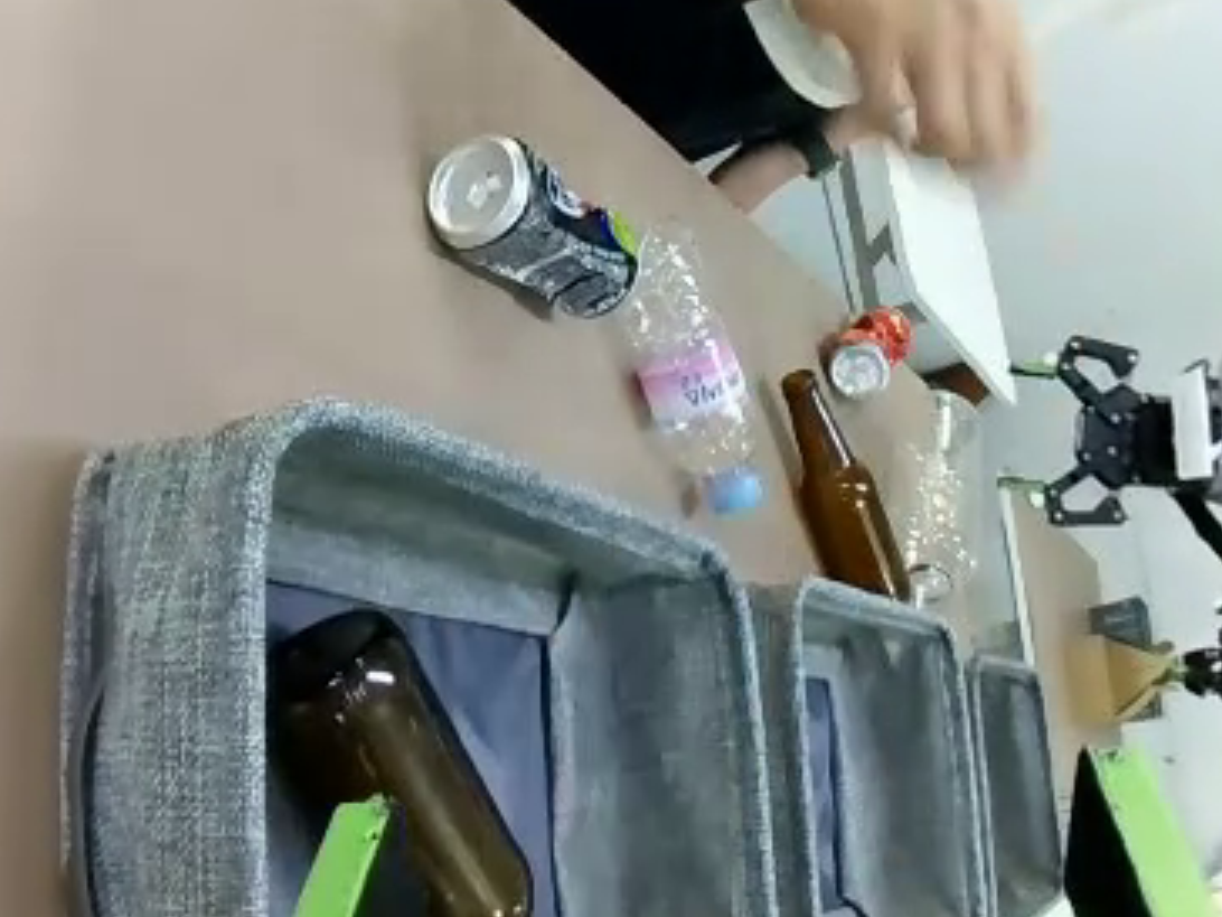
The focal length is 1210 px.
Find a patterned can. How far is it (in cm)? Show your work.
Location: (505, 209)
Edges: (495, 277), (565, 187)
Size in pixels = √((565 − 495)² + (277 − 187)²) = 114 px
Actual size ≈ 5.1 cm
Distance = focal length × actual size / size in pixels = 1210 × 5.1 / 114 = 54.1 cm
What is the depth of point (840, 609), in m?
0.66
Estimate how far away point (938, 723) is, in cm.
78.7
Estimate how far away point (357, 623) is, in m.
0.37
